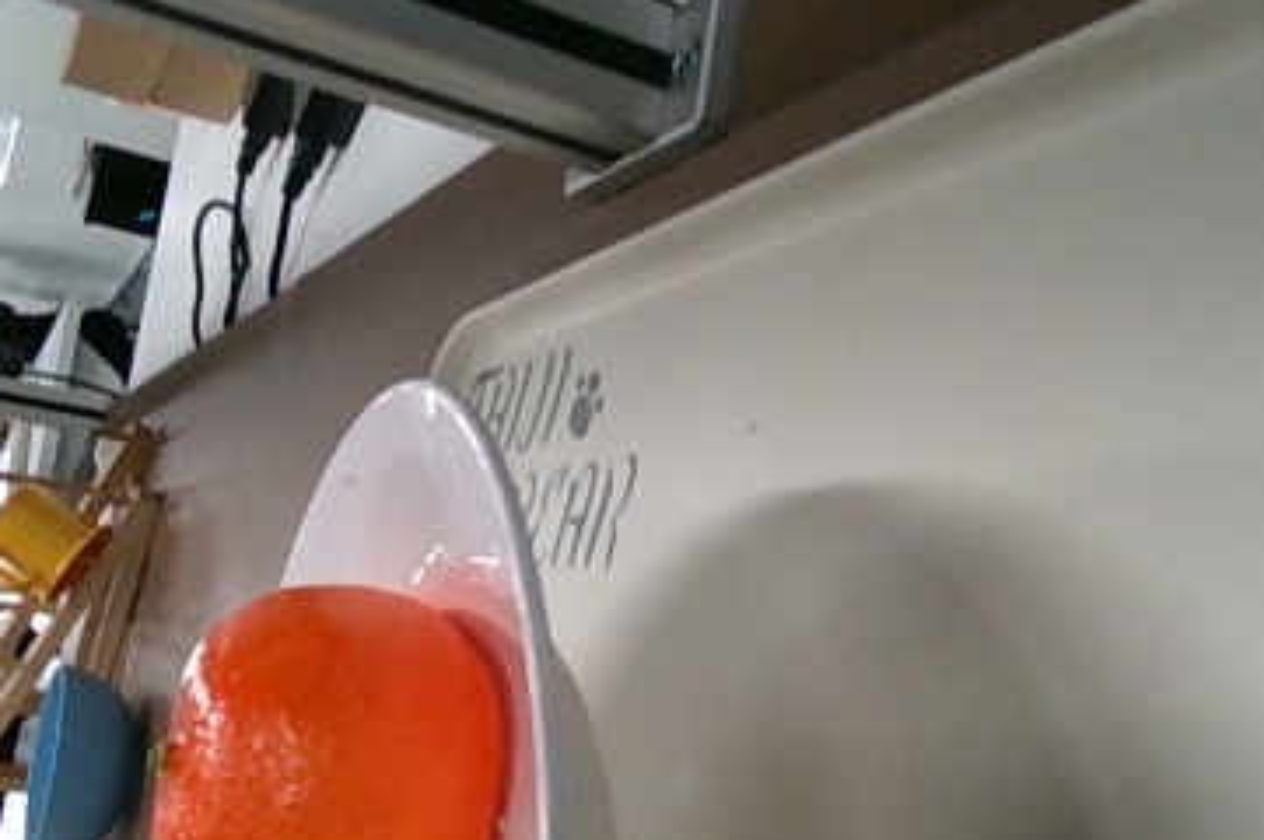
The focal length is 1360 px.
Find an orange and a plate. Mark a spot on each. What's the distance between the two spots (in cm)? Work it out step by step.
Orange: pixel (330, 799), depth ≈ 22.3 cm
Plate: pixel (414, 512), depth ≈ 26.5 cm
Difference in the image plane ≈ 4.7 cm
Depth difference = 26.5 - 22.3 = 4.2 cm
Distance = √(difference in the image plane² + depth difference²) = √(4.7² + 4.2²) = 6.3 cm
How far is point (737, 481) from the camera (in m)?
0.30
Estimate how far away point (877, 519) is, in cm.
25.5
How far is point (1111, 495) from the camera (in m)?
0.21
